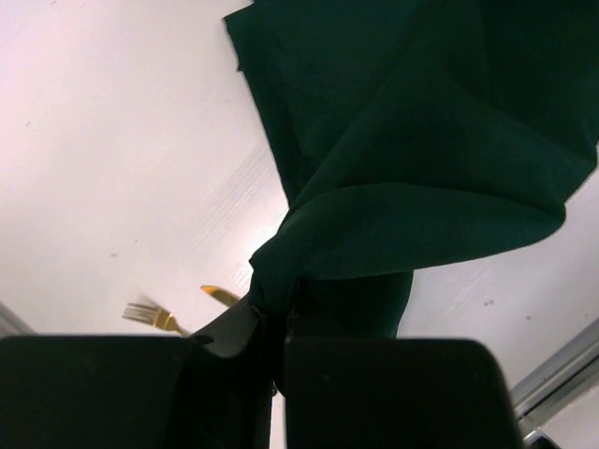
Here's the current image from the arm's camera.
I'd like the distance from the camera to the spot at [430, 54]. 11.9 in.
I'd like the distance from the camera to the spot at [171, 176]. 15.1 in.
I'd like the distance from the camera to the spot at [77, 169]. 15.6 in.
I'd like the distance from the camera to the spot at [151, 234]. 15.7 in.
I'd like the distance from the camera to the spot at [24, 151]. 15.8 in.
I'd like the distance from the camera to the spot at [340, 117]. 13.1 in.
